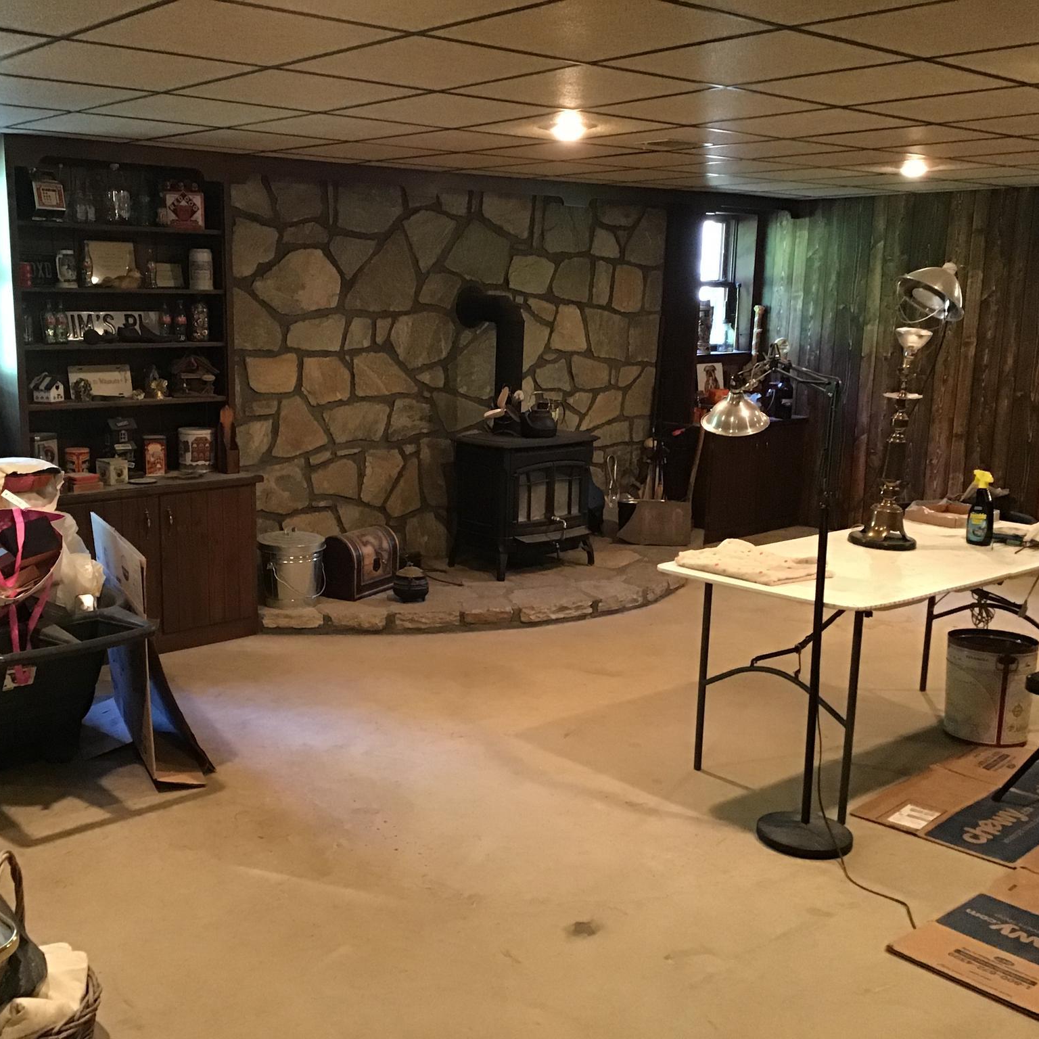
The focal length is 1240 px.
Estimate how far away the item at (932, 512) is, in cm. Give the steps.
Endpoints: (906, 507), (967, 517)
Real span ≈ 24.5 cm
Span in the image = √((967 − 906)² + (517 − 507)²) = 62 px
Depth = focal length × real span / span in the image = 1240 × 24.5 / 62 = 490.0 cm
